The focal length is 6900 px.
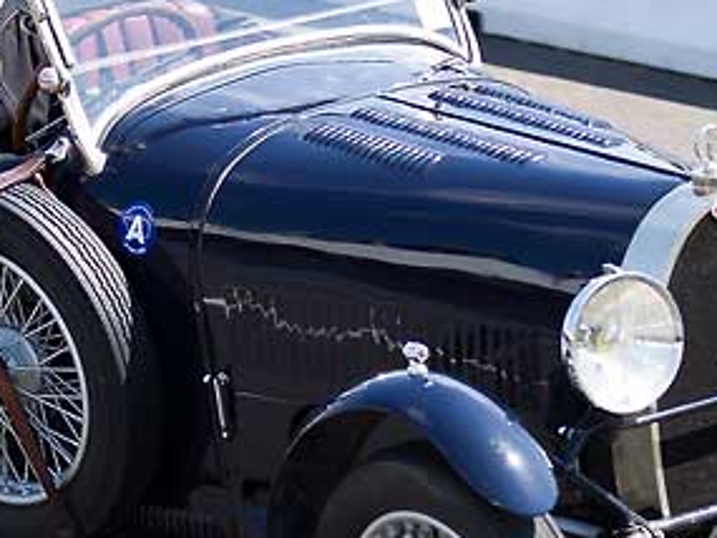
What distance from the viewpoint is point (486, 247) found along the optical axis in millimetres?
13173

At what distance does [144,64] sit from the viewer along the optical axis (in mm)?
14613

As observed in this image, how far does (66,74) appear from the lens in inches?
565

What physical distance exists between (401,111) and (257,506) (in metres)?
0.93

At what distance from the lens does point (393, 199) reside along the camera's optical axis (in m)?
13.5

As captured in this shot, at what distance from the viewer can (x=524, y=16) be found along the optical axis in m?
24.3

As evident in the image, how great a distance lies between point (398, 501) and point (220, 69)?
97.2 inches

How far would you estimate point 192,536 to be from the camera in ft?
46.4

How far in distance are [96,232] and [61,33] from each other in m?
0.56

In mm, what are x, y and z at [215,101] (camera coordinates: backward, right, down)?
(-14464, -301, -351)

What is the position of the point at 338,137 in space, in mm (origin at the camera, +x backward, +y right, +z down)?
(-14019, -41, -268)

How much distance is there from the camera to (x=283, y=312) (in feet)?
44.8

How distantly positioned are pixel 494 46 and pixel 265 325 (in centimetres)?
1056

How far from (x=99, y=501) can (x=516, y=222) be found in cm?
121

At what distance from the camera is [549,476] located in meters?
12.1

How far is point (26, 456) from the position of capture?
14.1 meters

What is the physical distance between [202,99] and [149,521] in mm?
923

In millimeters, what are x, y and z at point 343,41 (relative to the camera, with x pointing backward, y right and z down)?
(-15153, -33, -500)
